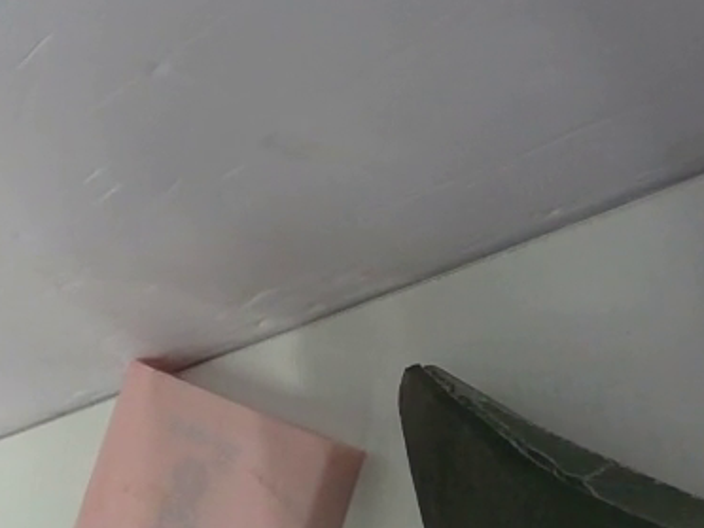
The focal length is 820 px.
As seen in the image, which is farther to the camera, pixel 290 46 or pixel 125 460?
pixel 125 460

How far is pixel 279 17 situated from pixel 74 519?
6.70 inches

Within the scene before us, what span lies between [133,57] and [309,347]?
3.69 inches

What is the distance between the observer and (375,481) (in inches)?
6.42

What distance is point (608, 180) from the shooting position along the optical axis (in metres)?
0.142

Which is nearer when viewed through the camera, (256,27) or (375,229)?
(256,27)

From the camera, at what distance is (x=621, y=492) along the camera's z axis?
9.4 centimetres

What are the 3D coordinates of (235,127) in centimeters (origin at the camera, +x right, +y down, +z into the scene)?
(-1.8, -2.0, 12.1)

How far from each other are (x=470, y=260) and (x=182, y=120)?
70 millimetres

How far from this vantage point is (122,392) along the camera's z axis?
0.672 ft

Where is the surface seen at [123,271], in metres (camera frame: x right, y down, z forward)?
(-0.046, 0.001, 0.158)

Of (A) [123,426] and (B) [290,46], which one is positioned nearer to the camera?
(B) [290,46]

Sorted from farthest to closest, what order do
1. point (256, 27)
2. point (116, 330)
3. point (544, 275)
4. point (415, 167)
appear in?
1. point (116, 330)
2. point (544, 275)
3. point (415, 167)
4. point (256, 27)

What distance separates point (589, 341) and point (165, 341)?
0.096 m

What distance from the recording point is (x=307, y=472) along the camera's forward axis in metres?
0.164

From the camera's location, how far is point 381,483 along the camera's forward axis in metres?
0.162

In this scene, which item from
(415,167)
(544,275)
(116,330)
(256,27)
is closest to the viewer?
(256,27)

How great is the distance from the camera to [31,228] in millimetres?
142

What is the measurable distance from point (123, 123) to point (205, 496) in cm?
9.3

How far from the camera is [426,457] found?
5.47 inches

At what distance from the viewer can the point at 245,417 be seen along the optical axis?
0.581 ft

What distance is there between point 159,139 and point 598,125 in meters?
0.064

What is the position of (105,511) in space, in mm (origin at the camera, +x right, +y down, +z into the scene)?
(-61, 62, 195)
